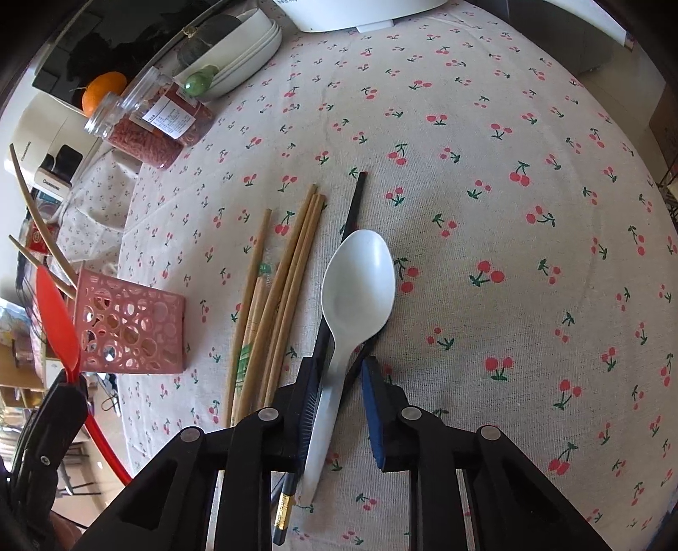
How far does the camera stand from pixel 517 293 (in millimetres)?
104

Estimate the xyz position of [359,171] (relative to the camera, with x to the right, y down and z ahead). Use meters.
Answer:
(0.012, -0.079, 0.149)

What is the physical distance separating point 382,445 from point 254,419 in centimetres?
4.1

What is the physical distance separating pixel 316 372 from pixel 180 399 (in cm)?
15.2

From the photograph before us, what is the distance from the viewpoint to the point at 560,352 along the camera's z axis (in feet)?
0.293

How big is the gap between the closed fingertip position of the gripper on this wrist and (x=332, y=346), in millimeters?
14

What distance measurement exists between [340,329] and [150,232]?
274mm

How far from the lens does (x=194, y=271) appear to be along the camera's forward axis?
0.643 ft

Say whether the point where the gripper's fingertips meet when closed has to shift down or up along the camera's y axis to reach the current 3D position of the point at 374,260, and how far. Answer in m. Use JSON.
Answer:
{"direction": "up", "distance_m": 0.054}

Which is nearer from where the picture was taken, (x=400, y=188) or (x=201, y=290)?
(x=400, y=188)

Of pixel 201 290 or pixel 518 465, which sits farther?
pixel 201 290

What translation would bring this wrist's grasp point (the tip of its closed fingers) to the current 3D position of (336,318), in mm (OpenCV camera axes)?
(-3, -27, -1)

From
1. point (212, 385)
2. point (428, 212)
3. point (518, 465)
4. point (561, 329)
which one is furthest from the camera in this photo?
point (212, 385)

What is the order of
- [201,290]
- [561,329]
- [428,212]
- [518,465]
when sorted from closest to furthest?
1. [518,465]
2. [561,329]
3. [428,212]
4. [201,290]

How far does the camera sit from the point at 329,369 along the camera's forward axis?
0.407ft

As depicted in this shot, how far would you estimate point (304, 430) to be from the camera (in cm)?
7.9

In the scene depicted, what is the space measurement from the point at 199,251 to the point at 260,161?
9.1 cm

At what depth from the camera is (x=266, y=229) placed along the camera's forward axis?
166mm

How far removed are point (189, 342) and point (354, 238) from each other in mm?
158

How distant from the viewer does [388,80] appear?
0.503 feet

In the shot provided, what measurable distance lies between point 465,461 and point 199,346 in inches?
7.45

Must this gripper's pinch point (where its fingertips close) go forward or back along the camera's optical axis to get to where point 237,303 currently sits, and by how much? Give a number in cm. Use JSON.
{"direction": "forward", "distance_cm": 4.0}

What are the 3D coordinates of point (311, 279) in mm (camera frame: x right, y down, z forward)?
(-17, -11, 149)

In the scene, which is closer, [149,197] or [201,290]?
[201,290]

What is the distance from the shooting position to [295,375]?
143 millimetres

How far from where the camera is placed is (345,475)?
120 mm

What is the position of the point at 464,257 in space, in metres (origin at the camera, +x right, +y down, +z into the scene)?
(0.061, -0.020, 0.117)
